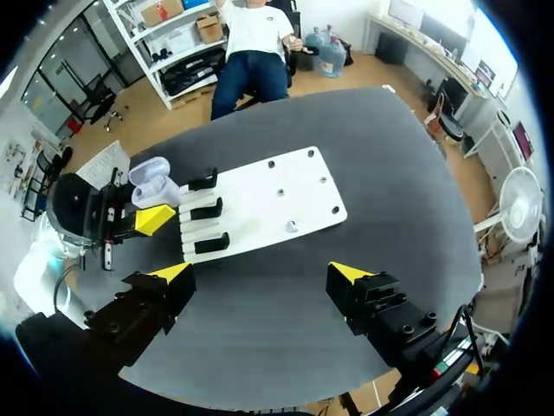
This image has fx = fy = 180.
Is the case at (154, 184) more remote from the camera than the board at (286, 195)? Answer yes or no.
no

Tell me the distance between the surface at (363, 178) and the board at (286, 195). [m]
0.160

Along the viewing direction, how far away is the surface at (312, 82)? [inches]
59.1

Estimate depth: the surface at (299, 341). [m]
0.232

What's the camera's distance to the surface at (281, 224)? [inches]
11.9

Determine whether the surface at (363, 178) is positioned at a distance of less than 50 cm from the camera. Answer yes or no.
yes

